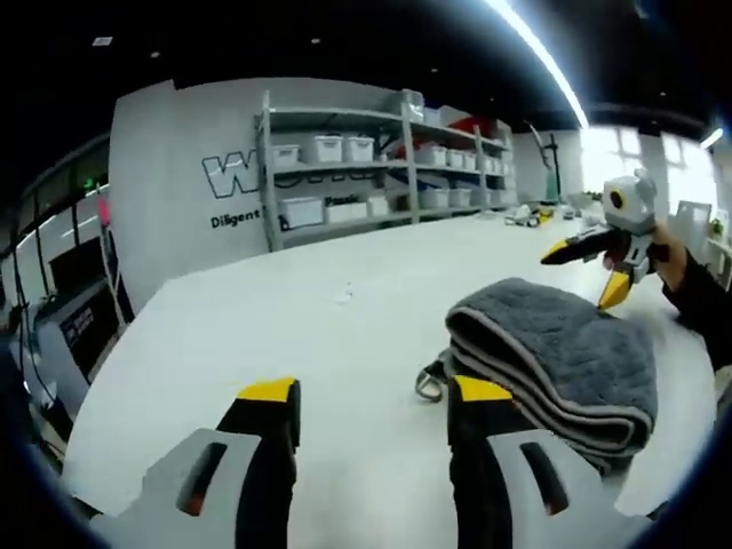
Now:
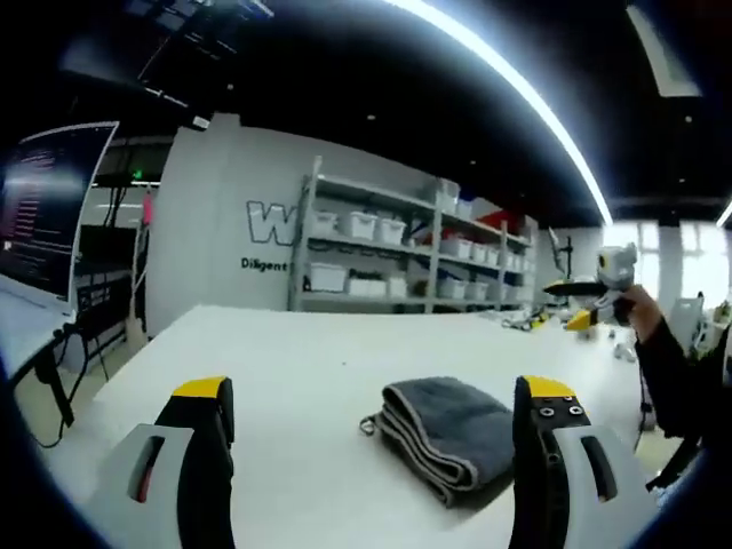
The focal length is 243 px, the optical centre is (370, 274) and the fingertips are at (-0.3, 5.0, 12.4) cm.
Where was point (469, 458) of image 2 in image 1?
[628, 401]
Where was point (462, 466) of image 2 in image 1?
[632, 419]
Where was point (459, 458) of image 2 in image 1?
[618, 407]
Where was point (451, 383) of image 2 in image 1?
[524, 286]
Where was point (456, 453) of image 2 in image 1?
[605, 399]
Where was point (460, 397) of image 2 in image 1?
[549, 304]
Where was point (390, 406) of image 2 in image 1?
[466, 343]
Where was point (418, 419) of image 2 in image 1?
[529, 356]
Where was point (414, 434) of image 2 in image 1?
[530, 383]
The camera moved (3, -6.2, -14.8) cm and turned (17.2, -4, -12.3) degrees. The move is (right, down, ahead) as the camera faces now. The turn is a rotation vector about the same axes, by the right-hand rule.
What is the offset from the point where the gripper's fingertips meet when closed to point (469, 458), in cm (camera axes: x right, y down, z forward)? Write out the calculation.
Match in image 1: (628, 401)
Lens distortion: too large to triangulate
Depth by eye ≈ 17.0 cm
Right of the camera ≈ 9.6 cm
Down from the camera ≈ 17.8 cm
From the fingertips = (right, down, depth) − fingertips = (9.6, 17.8, 17.0) − (-0.3, 5.0, 12.4) = (9.9, 12.8, 4.6) cm
Between the fingers? no
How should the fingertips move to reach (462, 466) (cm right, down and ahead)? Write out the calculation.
Match in image 1: (632, 419)
Lens distortion: too large to triangulate
Depth by eye ≈ 15.8 cm
Right of the camera ≈ 8.5 cm
Down from the camera ≈ 17.6 cm
From the fingertips = (right, down, depth) − fingertips = (8.5, 17.6, 15.8) − (-0.3, 5.0, 12.4) = (8.8, 12.6, 3.4) cm
Between the fingers? no
